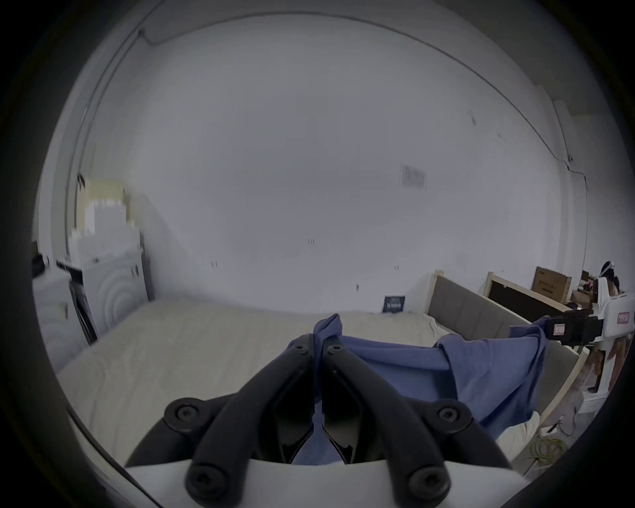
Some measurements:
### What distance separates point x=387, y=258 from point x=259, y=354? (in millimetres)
roughly 982 millimetres

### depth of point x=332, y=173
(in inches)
roughly 42.9 inches

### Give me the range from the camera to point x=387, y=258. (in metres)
roughly 1.230 metres

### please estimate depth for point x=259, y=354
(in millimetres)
roughly 737 millimetres

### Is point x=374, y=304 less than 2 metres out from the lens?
yep

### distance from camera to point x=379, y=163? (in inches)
roughly 43.2 inches

